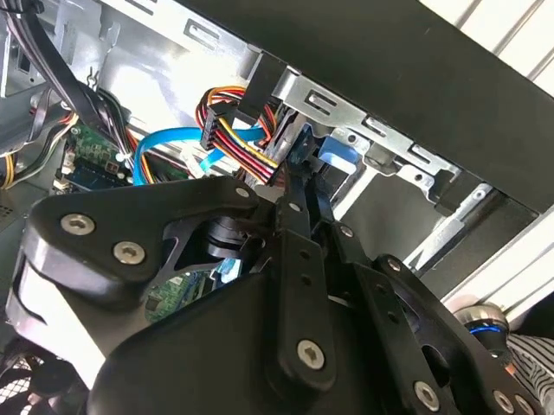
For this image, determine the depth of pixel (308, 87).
The depth is 4.8in.
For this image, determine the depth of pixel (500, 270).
The depth is 15.0in.
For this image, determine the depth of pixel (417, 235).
The depth is 6.7in.
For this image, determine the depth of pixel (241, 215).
The depth is 4.4in.
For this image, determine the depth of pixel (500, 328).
The depth is 15.7in.
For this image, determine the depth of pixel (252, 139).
The depth is 7.9in.
